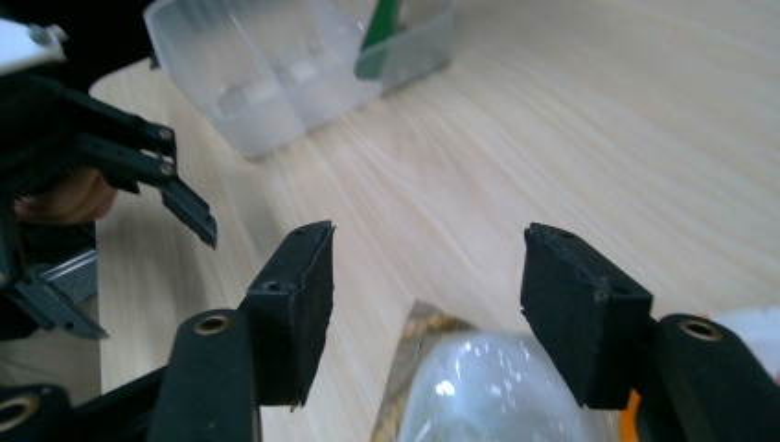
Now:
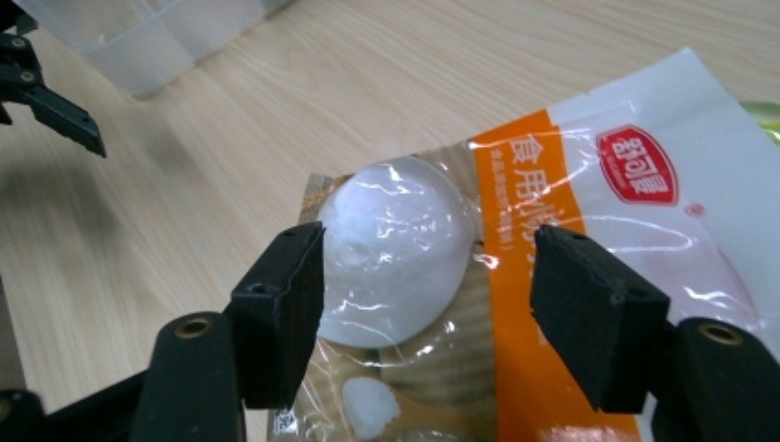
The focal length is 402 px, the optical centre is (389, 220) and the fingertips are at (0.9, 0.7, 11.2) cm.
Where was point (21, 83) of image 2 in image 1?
[160, 177]
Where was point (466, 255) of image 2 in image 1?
out of view
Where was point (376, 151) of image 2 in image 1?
[484, 283]
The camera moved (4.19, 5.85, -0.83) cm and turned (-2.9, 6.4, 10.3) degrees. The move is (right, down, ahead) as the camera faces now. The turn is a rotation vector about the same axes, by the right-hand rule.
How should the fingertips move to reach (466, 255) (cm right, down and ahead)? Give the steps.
Match in image 1: out of view, so can't triangulate
Estimated depth ≈ 15.5 cm
Right of the camera = (x - centre x) * depth / focal length = (466 - 389) * 15.5 / 402 = 3.0 cm
Down from the camera = (y - centre y) * depth / focal length = (255 - 220) * 15.5 / 402 = 1.3 cm
Offset = (right, down, depth) - fingertips = (3.0, 1.3, 15.5) - (0.9, 0.7, 11.2) = (2.1, 0.6, 4.3) cm
If I closed now, would that point be between the fingertips? no
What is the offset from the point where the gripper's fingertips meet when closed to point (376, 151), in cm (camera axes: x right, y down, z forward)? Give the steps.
Match in image 1: (484, 283)
Lens distortion: small
Corrected for the turn = (484, 283) rotated by (2.9, -6.4, -10.3) degrees = (445, 248)
Parallax in y = 248 - 151 = 97 px
Pixels from centre = 248 - 220 = 28 px
Depth = (focal length * move down - pixels from centre * move ahead) / parallax = (402 * 5.85 - 28 * (-0.83)) / 97 = (2351.7 - (-23.24)) / 97 = 2374.94 / 97 = 24.5 cm
Right of the camera = (x - centre x) * depth / focal length = (376 - 389) * 24.5 / 402 = -0.8 cm
Down from the camera = (y - centre y) * depth / focal length = (151 - 220) * 24.5 / 402 = -4.2 cm
Offset = (right, down, depth) - fingertips = (-0.8, -4.2, 24.5) - (0.9, 0.7, 11.2) = (-1.7, -4.9, 13.3) cm
If I closed now, would that point be between the fingertips? no
